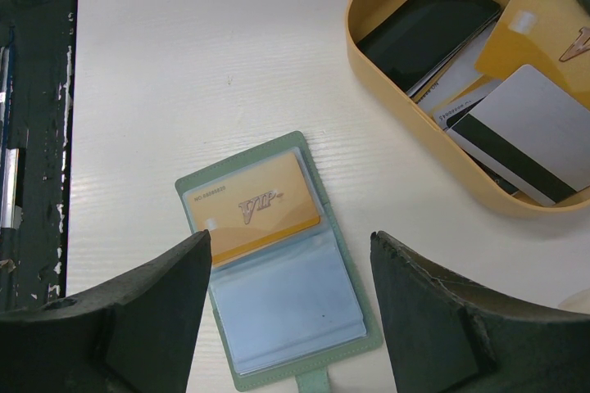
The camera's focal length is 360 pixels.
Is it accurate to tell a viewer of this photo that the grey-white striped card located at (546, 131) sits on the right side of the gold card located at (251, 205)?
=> yes
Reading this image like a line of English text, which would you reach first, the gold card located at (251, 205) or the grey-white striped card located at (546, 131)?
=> the gold card
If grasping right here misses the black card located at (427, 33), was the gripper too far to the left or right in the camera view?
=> left
